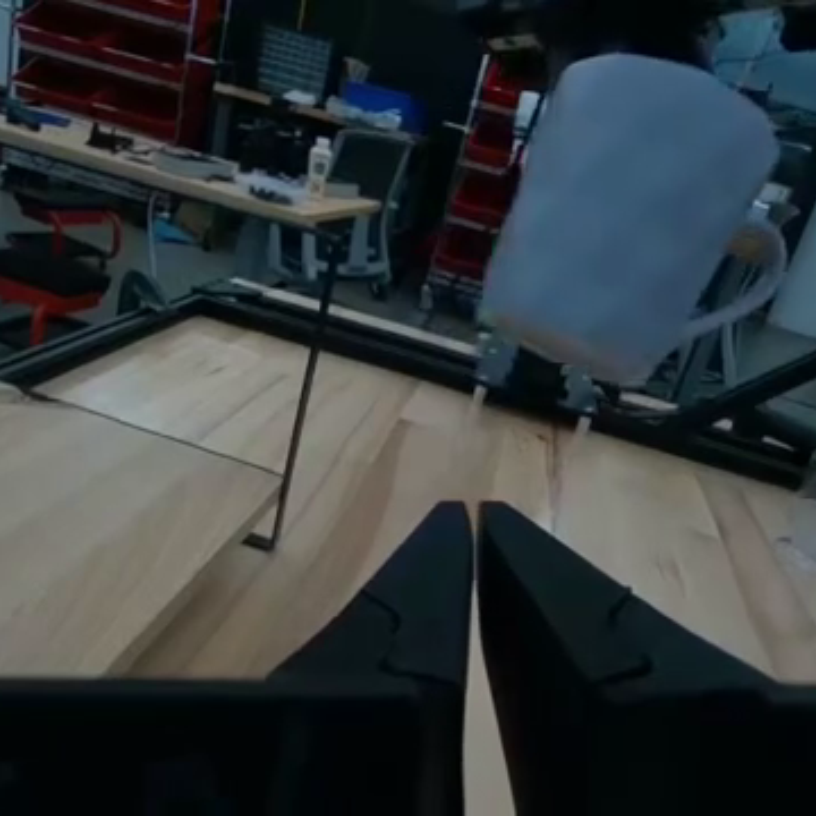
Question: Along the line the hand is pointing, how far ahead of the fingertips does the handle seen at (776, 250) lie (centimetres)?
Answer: 17.7

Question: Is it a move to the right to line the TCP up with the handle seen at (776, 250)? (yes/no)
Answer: yes

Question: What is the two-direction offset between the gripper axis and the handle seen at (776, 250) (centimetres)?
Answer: right 12.2; up 2.1

